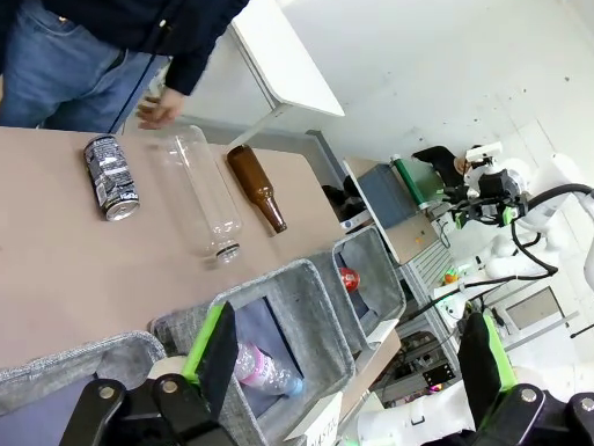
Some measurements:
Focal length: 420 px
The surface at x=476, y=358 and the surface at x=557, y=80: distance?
11 feet.
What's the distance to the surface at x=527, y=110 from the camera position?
9 feet.
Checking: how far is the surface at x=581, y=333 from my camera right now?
9 feet.
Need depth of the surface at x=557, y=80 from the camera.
9 feet.
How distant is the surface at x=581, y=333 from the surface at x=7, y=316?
11 feet.
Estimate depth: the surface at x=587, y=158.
9 feet.
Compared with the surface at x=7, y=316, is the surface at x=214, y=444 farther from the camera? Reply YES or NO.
NO.
